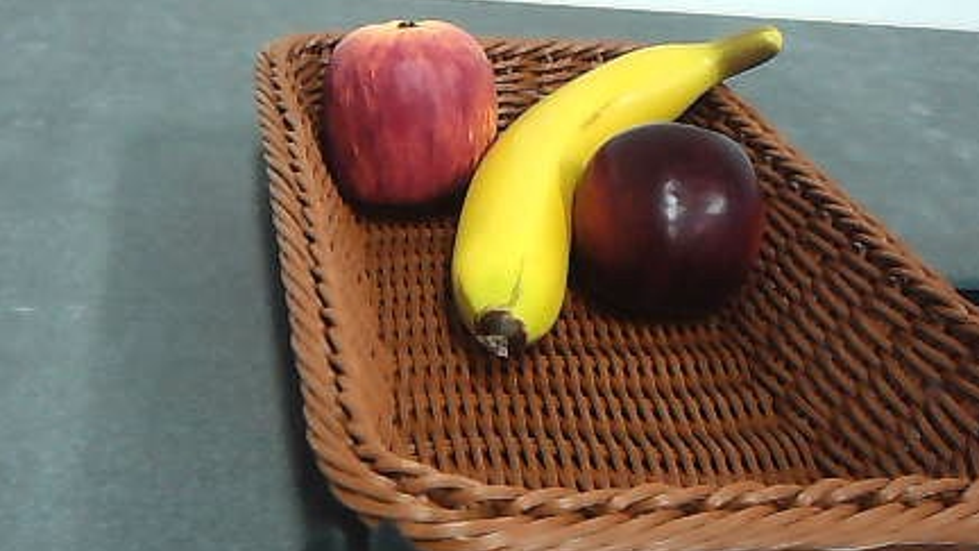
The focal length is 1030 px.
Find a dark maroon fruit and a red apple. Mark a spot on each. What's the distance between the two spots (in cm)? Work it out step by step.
Dark maroon fruit: at (665, 216), depth ≈ 33.4 cm
Red apple: at (409, 107), depth ≈ 37.5 cm
Offset in the image plane ≈ 9.2 cm
Depth offset = 37.5 - 33.4 = 4.1 cm
Straight-line distance = sqrt(offset in the image plane^2 + depth offset^2) = sqrt(9.2^2 + 4.1^2) = 10.1 cm
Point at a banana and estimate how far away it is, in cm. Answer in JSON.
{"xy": [558, 171], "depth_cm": 36.7}
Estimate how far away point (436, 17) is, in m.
0.677
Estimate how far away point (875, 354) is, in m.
0.309
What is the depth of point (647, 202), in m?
0.336
